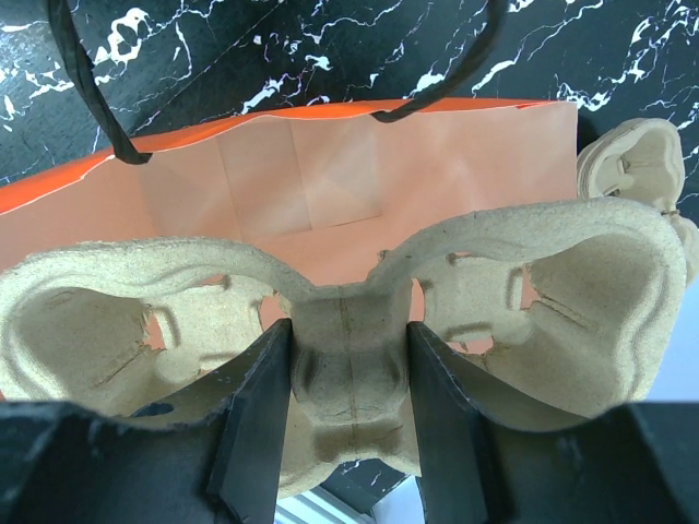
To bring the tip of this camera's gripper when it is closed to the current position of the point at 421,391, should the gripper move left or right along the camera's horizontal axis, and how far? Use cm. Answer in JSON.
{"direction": "right", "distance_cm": 1.9}

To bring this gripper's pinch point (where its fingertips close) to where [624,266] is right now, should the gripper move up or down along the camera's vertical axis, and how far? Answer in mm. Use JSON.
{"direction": "up", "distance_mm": 19}

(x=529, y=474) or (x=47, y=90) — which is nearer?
(x=529, y=474)

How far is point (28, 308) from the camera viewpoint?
0.12m

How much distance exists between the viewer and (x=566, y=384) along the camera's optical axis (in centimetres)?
16.3

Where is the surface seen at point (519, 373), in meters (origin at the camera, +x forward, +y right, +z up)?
(0.174, 0.067, -0.044)

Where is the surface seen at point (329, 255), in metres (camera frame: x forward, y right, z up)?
(0.326, -0.019, 0.008)

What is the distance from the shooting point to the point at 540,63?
41.6cm

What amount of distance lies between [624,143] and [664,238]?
13.37 inches

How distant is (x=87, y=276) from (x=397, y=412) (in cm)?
10.1

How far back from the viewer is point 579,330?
0.16m

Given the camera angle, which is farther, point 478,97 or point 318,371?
point 478,97

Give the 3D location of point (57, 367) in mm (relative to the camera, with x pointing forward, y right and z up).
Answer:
(129, -90, -31)

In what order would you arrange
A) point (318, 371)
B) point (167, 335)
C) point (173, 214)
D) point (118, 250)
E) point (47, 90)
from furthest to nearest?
point (47, 90) → point (173, 214) → point (167, 335) → point (318, 371) → point (118, 250)

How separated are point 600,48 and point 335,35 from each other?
0.893 feet

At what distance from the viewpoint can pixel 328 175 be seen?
299 millimetres

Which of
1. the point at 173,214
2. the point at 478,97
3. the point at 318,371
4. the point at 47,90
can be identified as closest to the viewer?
the point at 318,371

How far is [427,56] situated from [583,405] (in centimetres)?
33.4

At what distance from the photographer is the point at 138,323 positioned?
15.9 cm

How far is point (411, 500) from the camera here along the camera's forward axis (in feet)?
1.97

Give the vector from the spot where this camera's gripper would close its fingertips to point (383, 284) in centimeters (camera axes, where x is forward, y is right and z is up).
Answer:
(-3.1, 1.0, 1.5)

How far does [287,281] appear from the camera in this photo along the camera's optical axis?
116 millimetres

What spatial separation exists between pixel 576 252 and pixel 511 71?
0.33m

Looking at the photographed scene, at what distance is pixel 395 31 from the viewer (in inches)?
14.66

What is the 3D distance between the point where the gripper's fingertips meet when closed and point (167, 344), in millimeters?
75

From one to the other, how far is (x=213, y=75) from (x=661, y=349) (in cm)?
35.4

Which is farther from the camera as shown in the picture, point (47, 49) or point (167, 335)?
point (47, 49)
